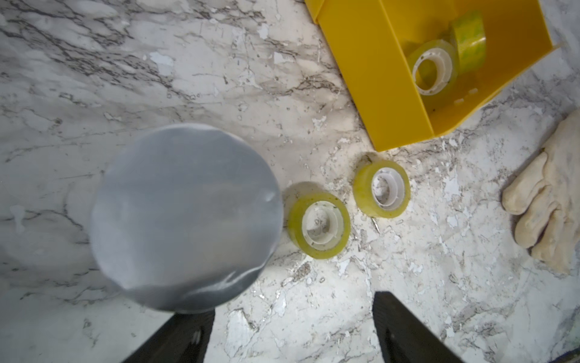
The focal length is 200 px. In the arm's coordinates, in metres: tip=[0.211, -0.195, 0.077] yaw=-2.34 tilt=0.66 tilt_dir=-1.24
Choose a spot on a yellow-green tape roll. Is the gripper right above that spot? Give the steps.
Yellow-green tape roll: pixel (319, 220)
Going straight down, the gripper lands at: (264, 263)
Gap right in the picture ~ 0.047 m
Gap up in the picture ~ 0.030 m
Picture right, in the arm's axes = (cos(yaw), sin(yaw)) = (cos(-2.34), sin(-2.34)) = (-0.696, -0.718)
Picture up, in the arm's axes = (-sin(yaw), cos(yaw)) = (0.718, -0.696)
Move = gap right * picture right + gap up * picture up = 0.047 * (-0.696, -0.718) + 0.030 * (0.718, -0.696) = (-0.011, -0.055) m
Target = tip + move = (0.211, -0.195) + (-0.011, -0.055) = (0.200, -0.250) m
Distance to move = sqrt((-0.011)**2 + (-0.055)**2) = 0.056 m
Lined up (within 0.02 m)? 0.056 >= 0.02, so no
